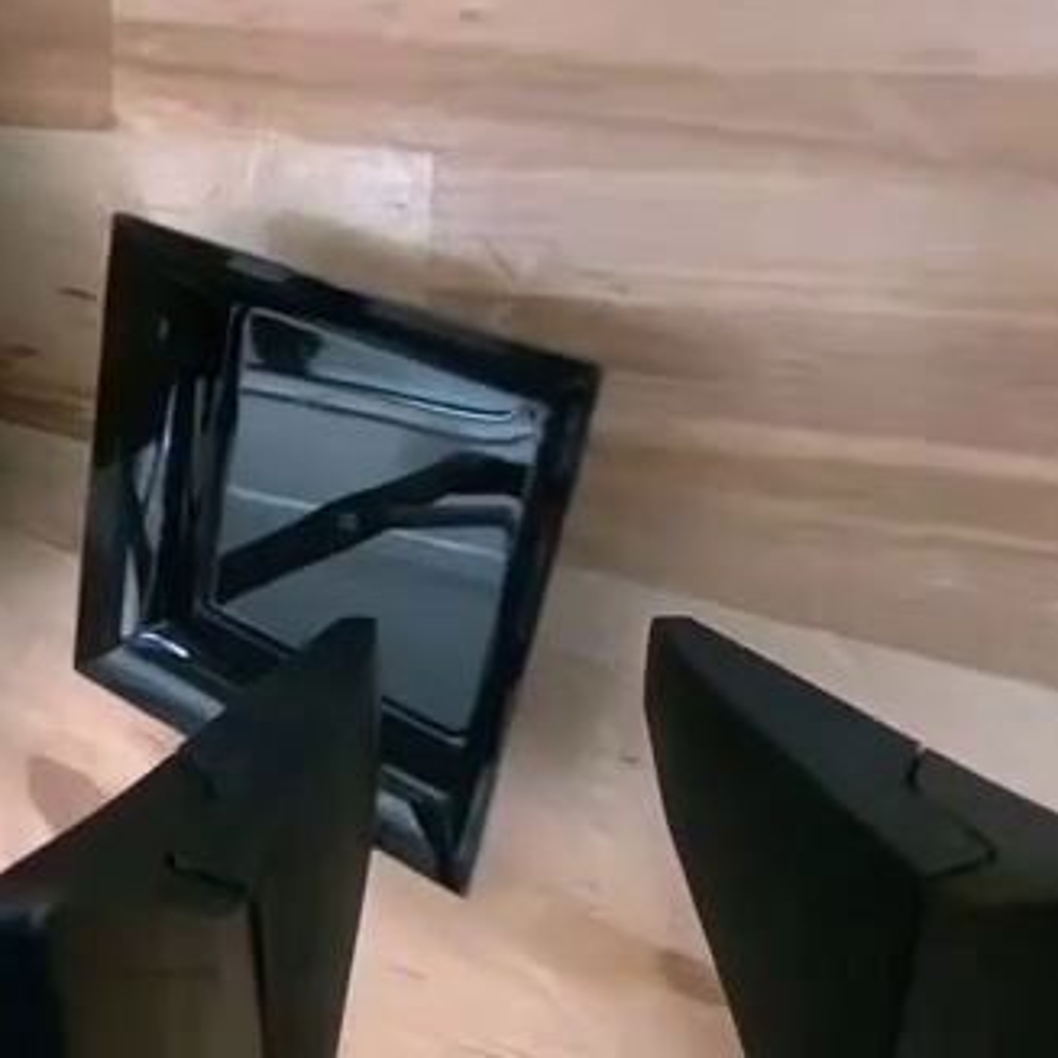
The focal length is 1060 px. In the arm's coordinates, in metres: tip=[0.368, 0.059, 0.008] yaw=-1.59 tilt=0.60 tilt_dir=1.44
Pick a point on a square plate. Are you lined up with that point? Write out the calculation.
Square plate: pixel (344, 590)
Going straight down, the gripper lands at: (540, 646)
Gap right in the image ≈ -0.029 m
Gap up in the image ≈ -0.002 m
Image right, in the arm's axes = (cos(yaw), sin(yaw)) = (cos(-1.59), sin(-1.59)) = (-0.019, -1.000)
Image up, in the arm's axes = (-sin(yaw), cos(yaw)) = (1.000, -0.019)
Move = gap right × image right + gap up × image up = -0.029 × (-0.019, -1.000) + (-0.002) × (1.000, -0.019) = (-0.001, 0.029) m
Target = tip + move = (0.368, 0.059) + (-0.001, 0.029) = (0.367, 0.088) m
Distance to move = √((-0.001)² + 0.029²) = 0.029 m
Lined up (within 0.02 m)? 0.029 ≥ 0.02, so no
